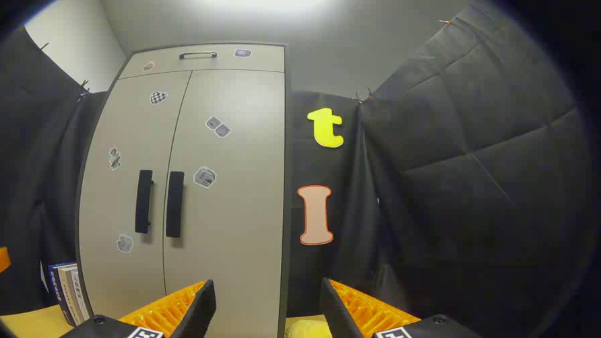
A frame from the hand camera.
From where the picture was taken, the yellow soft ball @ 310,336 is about 18.2 inches away.
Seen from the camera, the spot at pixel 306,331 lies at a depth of 19.1 inches.
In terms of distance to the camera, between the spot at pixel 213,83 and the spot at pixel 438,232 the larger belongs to the spot at pixel 438,232.
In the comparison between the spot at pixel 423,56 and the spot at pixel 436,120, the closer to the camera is the spot at pixel 436,120.
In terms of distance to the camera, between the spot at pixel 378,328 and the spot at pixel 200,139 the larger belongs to the spot at pixel 200,139.
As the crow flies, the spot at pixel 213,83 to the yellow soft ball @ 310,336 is 33.8 inches.
